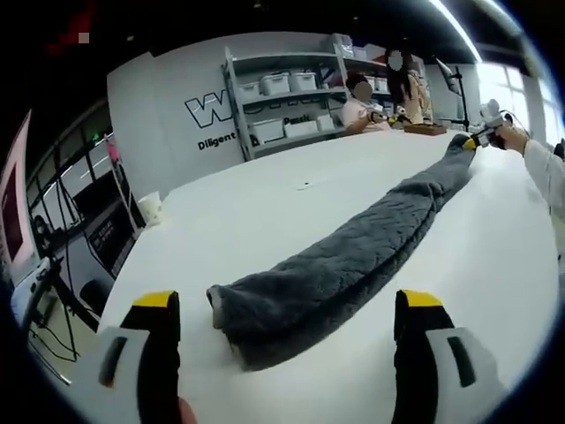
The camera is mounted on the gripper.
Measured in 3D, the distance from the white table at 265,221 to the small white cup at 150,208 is 35.9 cm.
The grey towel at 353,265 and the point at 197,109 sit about 270.8 cm from each other.
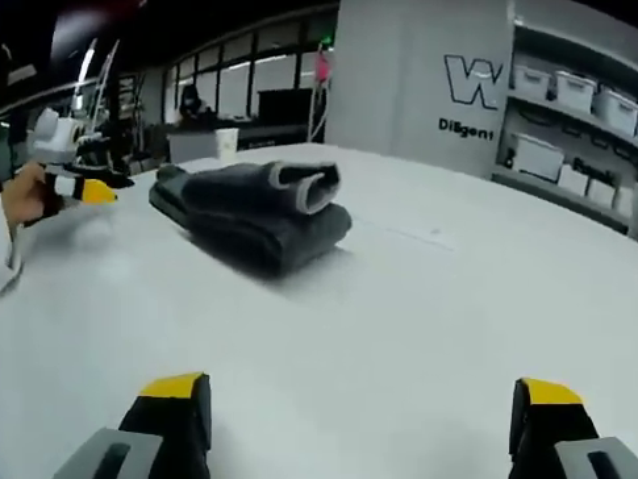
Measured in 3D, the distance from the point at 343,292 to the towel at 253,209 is 10.1 cm.
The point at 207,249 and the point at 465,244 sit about 30.5 cm from each other.
